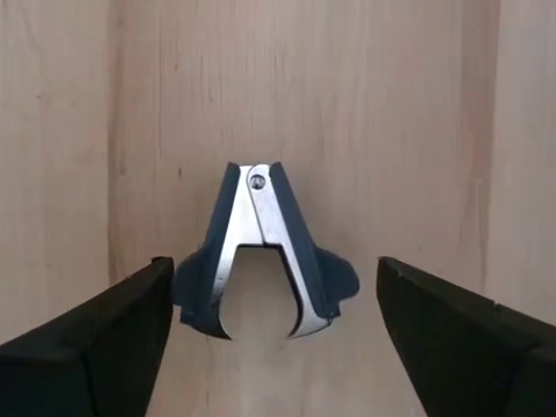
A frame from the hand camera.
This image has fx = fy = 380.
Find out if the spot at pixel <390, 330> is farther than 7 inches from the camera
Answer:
no
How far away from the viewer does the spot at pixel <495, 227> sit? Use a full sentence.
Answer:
The estimated depth of the spot at pixel <495, 227> from the camera is 6 inches.
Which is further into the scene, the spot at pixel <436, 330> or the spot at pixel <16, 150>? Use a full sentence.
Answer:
When the spot at pixel <436, 330> and the spot at pixel <16, 150> are compared by camera distance, the farther is the spot at pixel <16, 150>.
